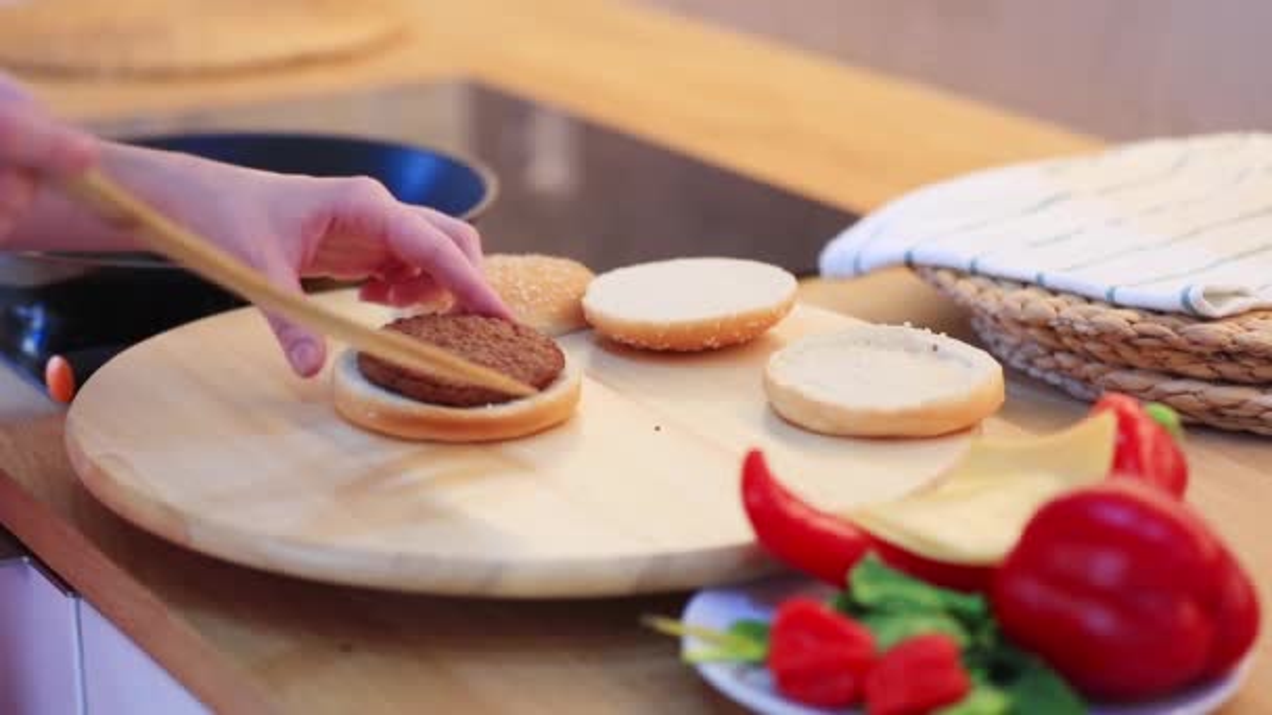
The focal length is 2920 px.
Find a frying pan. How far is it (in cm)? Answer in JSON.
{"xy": [306, 157], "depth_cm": 178.6}
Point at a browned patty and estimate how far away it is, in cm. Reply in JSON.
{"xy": [475, 348], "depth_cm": 133.4}
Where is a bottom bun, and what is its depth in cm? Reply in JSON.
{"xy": [446, 417], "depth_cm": 129.6}
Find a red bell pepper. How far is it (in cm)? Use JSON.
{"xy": [1126, 592], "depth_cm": 107.7}
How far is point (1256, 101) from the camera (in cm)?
228.0
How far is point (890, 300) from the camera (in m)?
1.660
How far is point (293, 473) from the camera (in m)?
1.279
